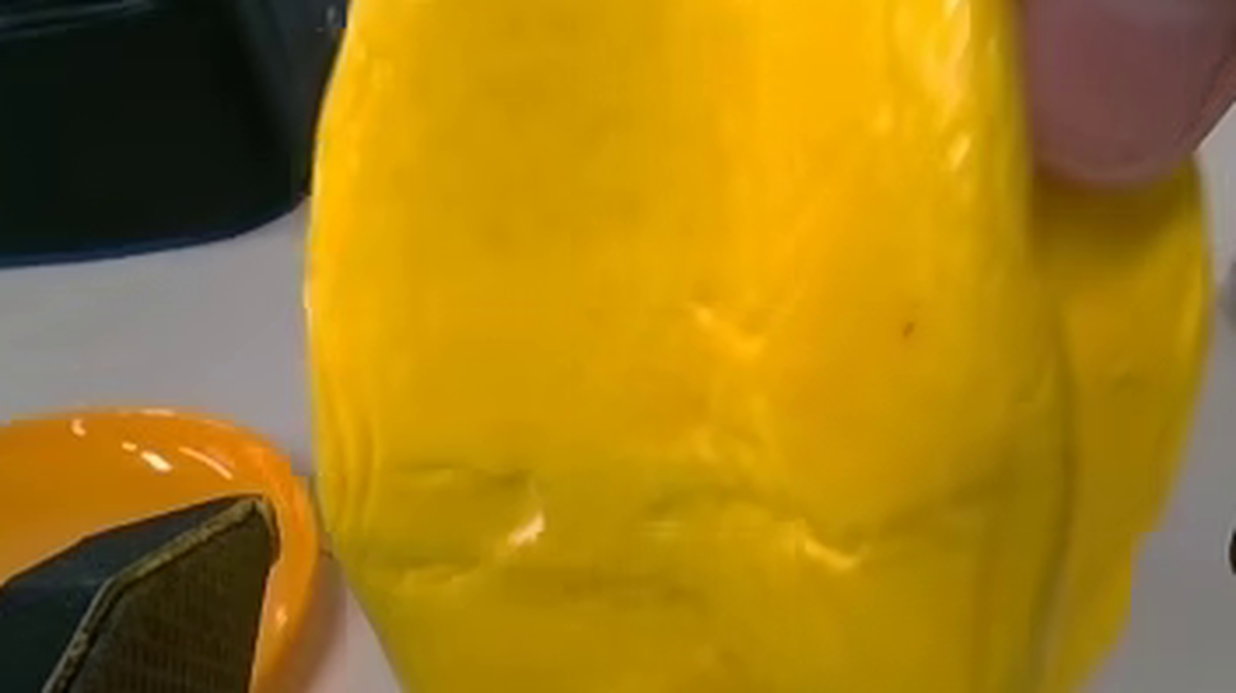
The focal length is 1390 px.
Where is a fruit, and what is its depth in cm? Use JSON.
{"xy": [754, 421], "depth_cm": 8.1}
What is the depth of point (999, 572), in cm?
8.4
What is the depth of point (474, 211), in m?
0.084
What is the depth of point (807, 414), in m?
0.080
